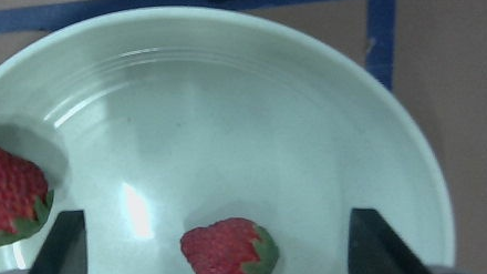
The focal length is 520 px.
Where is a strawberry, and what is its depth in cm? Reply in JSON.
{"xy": [6, 201], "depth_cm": 18.6}
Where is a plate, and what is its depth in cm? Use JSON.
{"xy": [167, 122], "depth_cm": 19.3}
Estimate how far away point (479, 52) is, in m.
0.18
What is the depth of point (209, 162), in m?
0.20
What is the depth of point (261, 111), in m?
0.19
